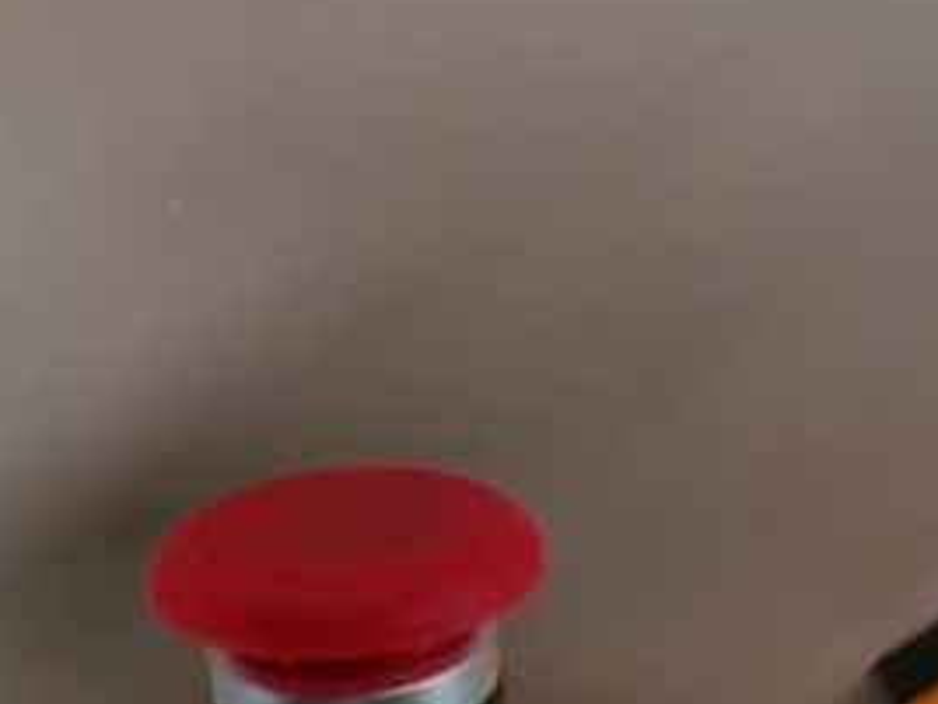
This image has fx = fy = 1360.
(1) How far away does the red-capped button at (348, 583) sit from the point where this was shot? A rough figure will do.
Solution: 12 cm.
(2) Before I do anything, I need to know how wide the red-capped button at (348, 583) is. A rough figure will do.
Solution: 4 cm.
